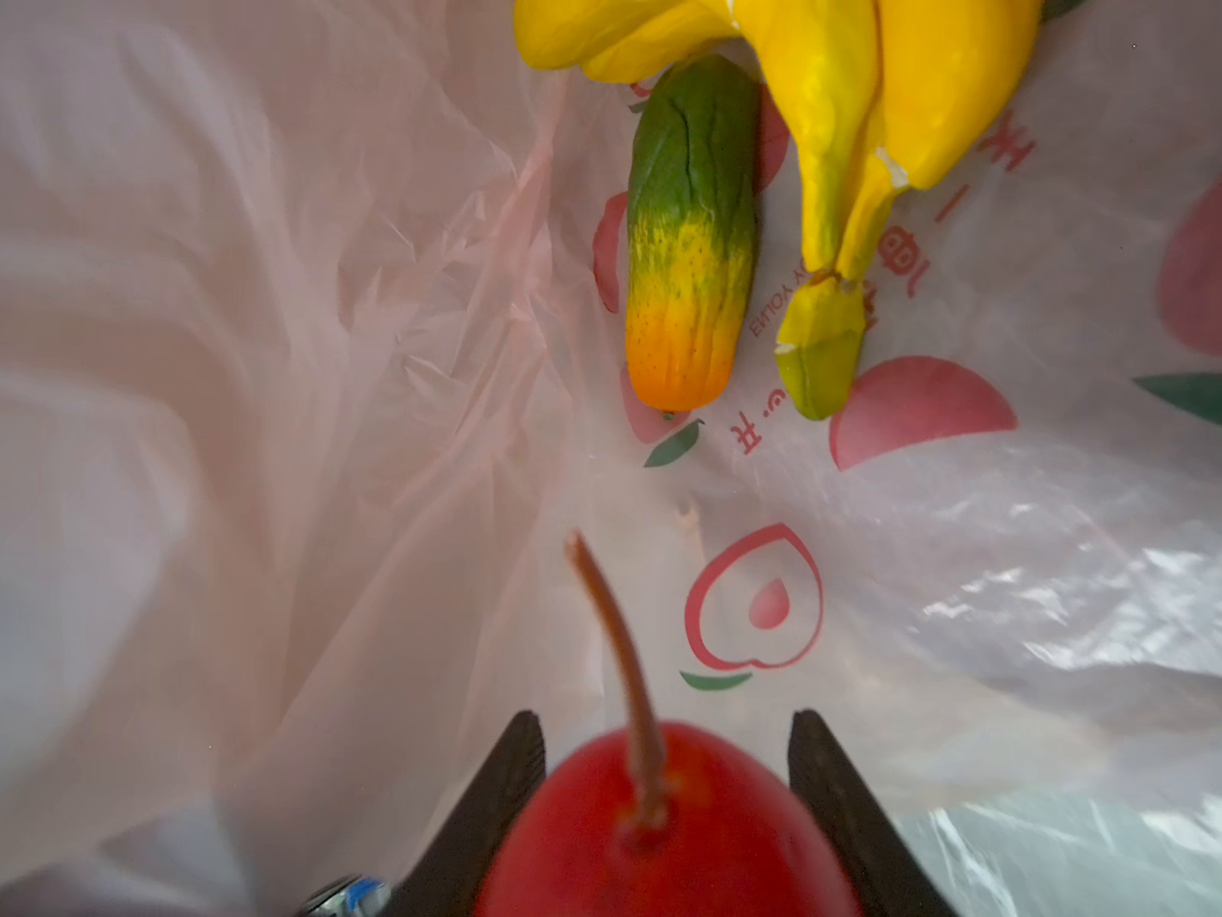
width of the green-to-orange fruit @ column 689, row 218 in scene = 4.9 cm
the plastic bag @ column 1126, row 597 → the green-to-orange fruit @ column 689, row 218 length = 16.5 cm
